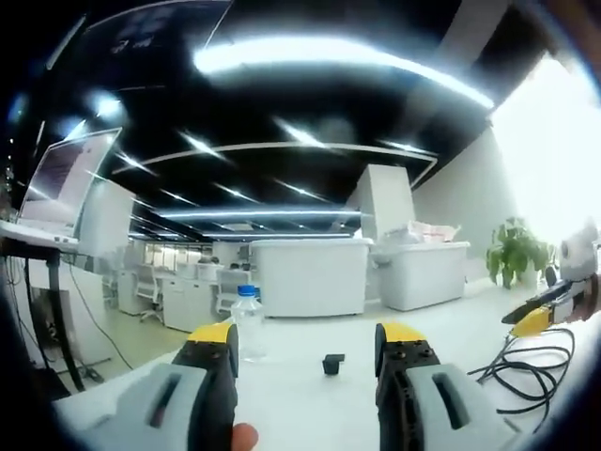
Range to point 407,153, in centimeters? About 275.5 cm from the camera.
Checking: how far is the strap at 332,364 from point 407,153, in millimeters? It comes to 3284 mm.
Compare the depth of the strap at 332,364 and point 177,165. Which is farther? That's point 177,165.
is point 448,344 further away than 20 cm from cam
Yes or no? yes
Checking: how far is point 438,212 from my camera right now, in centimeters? The depth is 304.1 cm.
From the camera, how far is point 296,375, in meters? Around 0.249 m.
